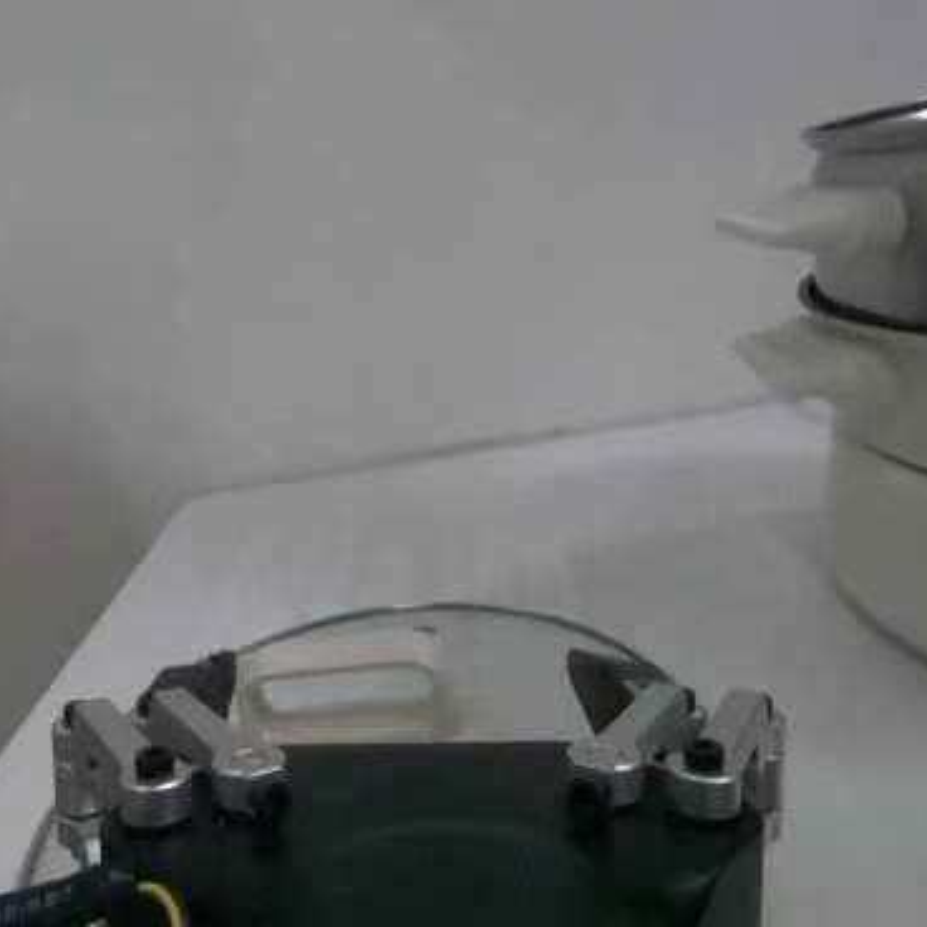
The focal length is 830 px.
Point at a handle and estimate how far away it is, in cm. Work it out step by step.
Position in the image: (842, 222)
Edges: (719, 218), (905, 224)
Size in pixels = √((905 − 719)² + (224 − 218)²) = 186 px
Actual size ≈ 7.3 cm
Depth = focal length × actual size ÷ size in pixels = 830 × 7.3 ÷ 186 = 32.6 cm
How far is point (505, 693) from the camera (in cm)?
38.7
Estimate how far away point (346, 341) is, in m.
0.698
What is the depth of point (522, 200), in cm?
65.0
